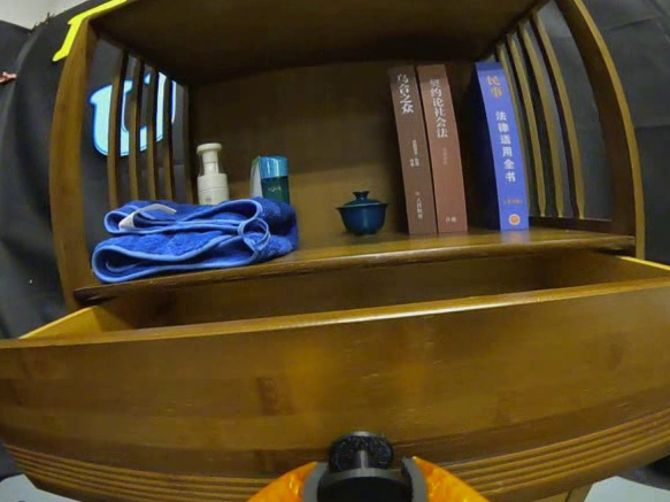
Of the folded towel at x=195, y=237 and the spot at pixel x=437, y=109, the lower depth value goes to the folded towel at x=195, y=237.
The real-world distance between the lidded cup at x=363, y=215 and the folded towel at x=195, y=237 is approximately 25.6 centimeters.
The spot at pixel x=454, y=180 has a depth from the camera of 44.6 centimeters.
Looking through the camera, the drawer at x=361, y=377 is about 12.7 centimeters away.
